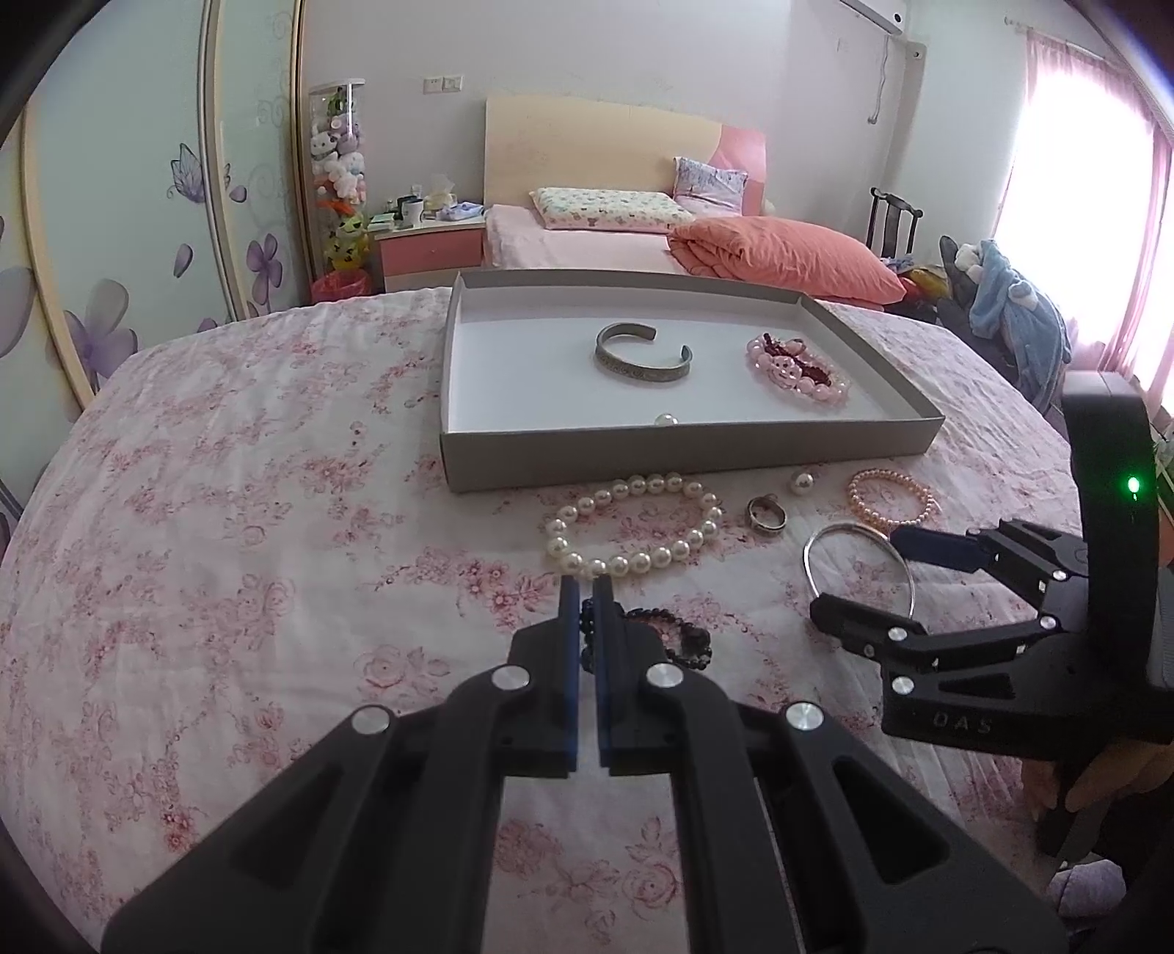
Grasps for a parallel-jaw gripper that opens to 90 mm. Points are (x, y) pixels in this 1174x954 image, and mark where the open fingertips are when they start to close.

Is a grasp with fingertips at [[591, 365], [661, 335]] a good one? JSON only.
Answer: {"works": true}

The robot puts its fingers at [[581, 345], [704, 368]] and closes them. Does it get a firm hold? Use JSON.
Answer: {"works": true}

